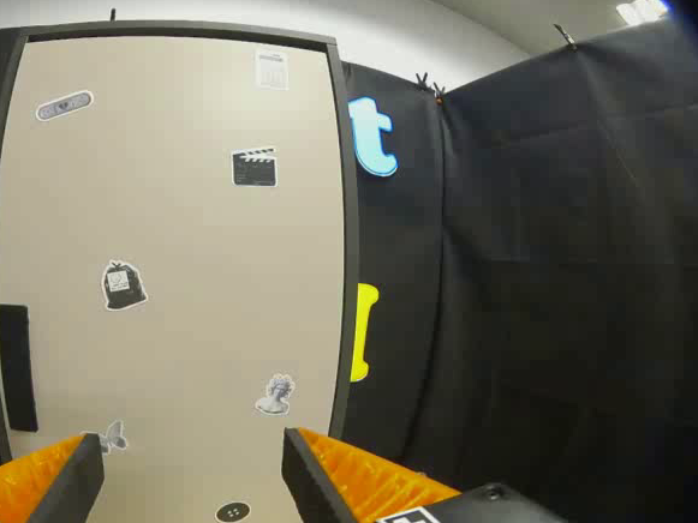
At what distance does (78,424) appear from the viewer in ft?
0.923

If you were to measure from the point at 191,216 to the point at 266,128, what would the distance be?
0.129m

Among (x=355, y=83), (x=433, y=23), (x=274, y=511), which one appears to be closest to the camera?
(x=274, y=511)

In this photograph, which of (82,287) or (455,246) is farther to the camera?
(455,246)

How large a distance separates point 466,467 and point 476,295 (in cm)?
58.0

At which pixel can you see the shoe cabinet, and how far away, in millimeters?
[172, 218], 329 millimeters

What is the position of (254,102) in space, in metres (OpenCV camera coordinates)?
(-0.084, -0.188, 0.367)

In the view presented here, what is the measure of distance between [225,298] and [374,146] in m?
0.943

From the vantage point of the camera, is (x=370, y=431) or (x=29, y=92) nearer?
(x=29, y=92)

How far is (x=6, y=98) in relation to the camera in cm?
25.4

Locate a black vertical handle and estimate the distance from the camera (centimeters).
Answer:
[16,366], 25.2 centimeters

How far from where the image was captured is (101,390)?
29.4cm

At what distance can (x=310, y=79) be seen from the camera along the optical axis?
397 millimetres

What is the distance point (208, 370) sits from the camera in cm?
34.2

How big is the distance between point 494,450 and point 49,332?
3.704ft

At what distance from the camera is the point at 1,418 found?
0.241m

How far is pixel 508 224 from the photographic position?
1.055 meters

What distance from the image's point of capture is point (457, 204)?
121.3 cm

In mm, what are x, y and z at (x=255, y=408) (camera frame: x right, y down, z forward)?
(-84, 169, 362)
